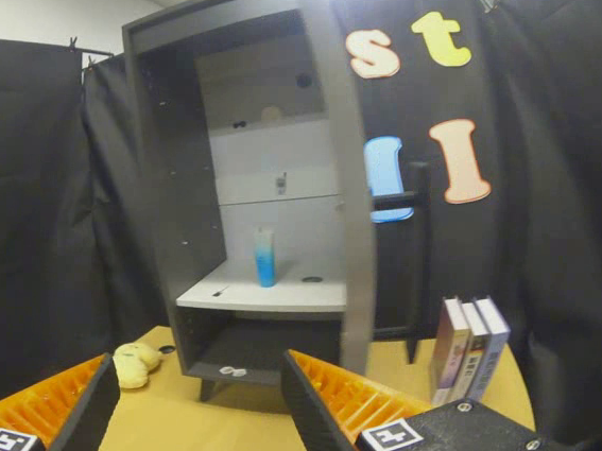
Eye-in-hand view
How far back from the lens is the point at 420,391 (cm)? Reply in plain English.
The point at 420,391 sits 68.9 centimetres from the camera.
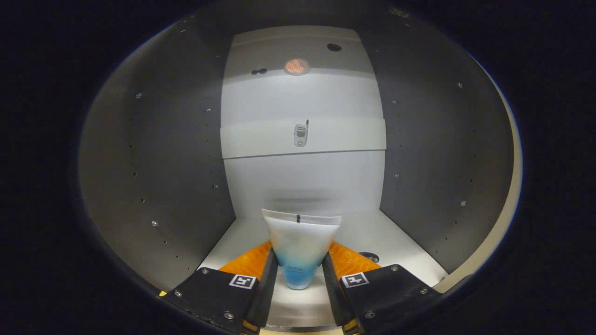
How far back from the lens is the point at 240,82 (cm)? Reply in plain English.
The point at 240,82 sits 26.7 centimetres from the camera.
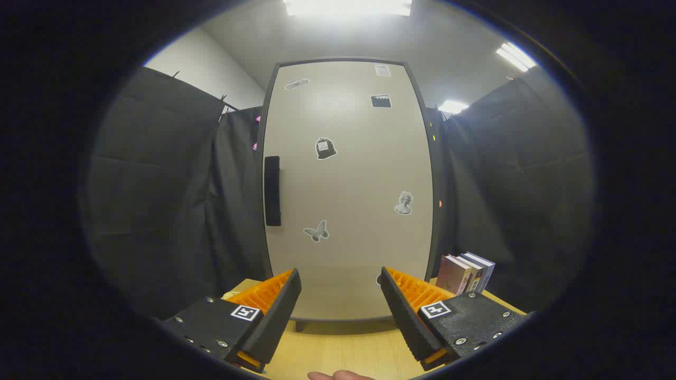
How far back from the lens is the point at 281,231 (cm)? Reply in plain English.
The point at 281,231 sits 31.9 centimetres from the camera.
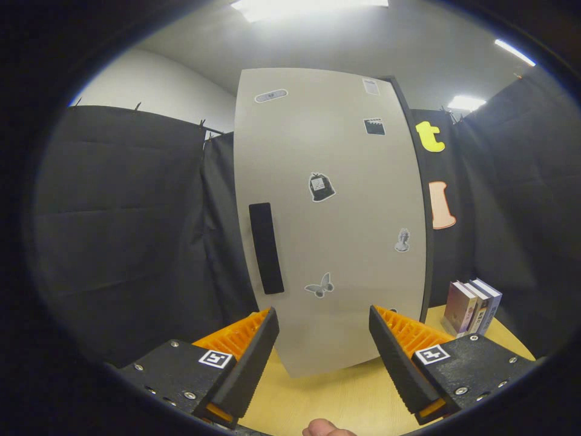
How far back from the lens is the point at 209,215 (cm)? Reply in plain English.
The point at 209,215 sits 117.8 centimetres from the camera.
